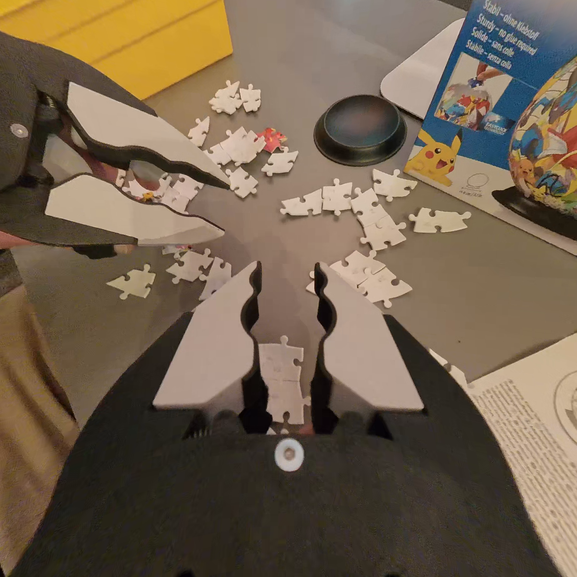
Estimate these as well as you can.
**Question:** does pixel (41, 425) sit further than 10 cm away from the lens
**Answer:** Yes.

**Question:** Please give distance of pixel (41, 425) from pixel (513, 56). Use cm. Answer in a sentence.
**Answer:** It comes to 40.8 cm.

**Question:** Measure pixel (422, 115) to pixel (159, 284), straight line. Use cm. Tell me briefly.
**Answer:** Somewhere around 30.1 cm.

**Question:** depth check: pixel (29, 38) beyond pixel (513, 56)?
**Answer:** Yes.

**Question:** How far is pixel (422, 115) from me, looking through this camera, in cm? Tell me briefly.
**Answer:** Approximately 24.1 cm.

**Question:** Depth reading at pixel (164, 91), in cm? Answer in a sentence.
**Answer:** Its depth is about 30.9 cm.

**Question:** Along the viewing direction, how far away is pixel (159, 284), in cm? Tell me briefly.
**Answer:** 21.6 cm.

**Question:** Find the depth of pixel (26, 170). Use cm. Answer in a sentence.
**Answer:** That's 11.7 cm.

